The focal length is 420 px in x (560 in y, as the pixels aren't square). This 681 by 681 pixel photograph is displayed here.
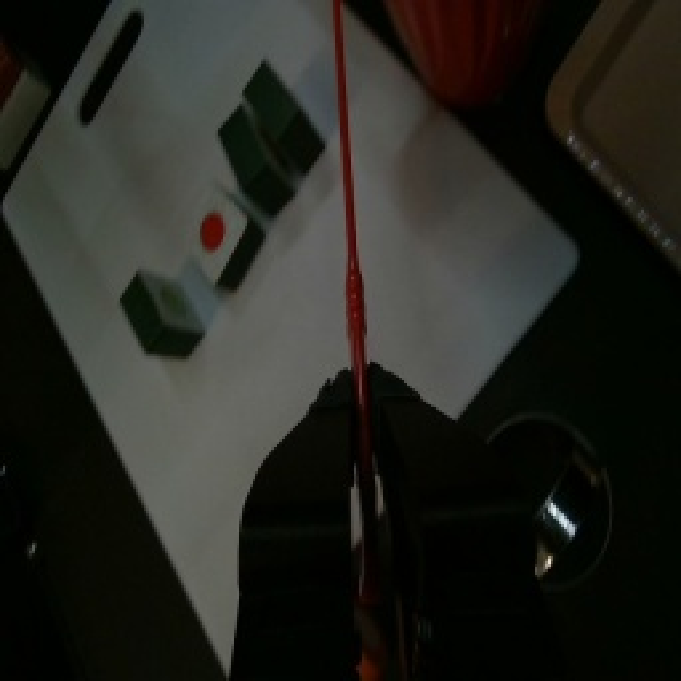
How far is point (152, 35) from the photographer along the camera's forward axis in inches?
13.04

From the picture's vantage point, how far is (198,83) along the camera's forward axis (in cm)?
30.9

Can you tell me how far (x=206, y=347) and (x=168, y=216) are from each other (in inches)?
3.30

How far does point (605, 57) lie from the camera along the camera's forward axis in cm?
20.8

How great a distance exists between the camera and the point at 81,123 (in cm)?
35.5

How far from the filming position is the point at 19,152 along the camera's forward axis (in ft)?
1.258

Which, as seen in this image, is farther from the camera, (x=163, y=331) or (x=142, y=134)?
(x=142, y=134)

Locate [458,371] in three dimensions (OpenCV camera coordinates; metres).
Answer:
(0.062, 0.012, 0.223)

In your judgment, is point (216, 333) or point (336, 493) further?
point (216, 333)

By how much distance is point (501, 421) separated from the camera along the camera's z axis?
0.702 feet

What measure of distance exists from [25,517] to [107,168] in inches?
8.73

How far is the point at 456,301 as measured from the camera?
0.227 m

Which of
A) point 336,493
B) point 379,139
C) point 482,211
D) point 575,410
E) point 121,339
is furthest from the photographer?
point 121,339

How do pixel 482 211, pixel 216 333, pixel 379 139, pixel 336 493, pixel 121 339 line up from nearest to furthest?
pixel 336 493 → pixel 482 211 → pixel 379 139 → pixel 216 333 → pixel 121 339

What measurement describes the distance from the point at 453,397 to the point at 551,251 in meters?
0.075

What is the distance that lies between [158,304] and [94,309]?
0.331 ft

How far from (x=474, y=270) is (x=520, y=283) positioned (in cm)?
2.4

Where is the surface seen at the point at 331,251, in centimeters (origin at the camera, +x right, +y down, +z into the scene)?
(-0.7, -4.1, 25.7)

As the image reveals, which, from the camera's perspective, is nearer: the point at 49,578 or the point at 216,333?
the point at 216,333

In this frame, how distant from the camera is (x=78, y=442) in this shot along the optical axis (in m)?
0.329

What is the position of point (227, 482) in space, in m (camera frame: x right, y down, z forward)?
(-0.076, 0.069, 0.272)

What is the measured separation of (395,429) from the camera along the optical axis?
0.095 m

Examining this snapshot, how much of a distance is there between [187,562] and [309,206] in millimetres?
195
